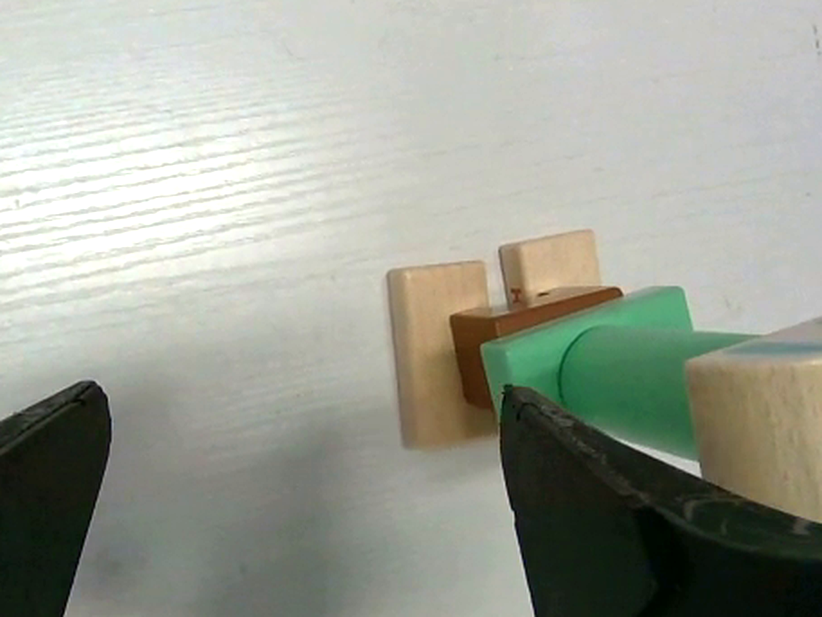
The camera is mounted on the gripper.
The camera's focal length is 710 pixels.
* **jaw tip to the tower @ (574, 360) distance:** 79 millimeters
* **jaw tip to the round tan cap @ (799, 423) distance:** 90 millimeters
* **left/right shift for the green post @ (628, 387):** Right: 76 millimeters
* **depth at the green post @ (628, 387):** 164 millimeters
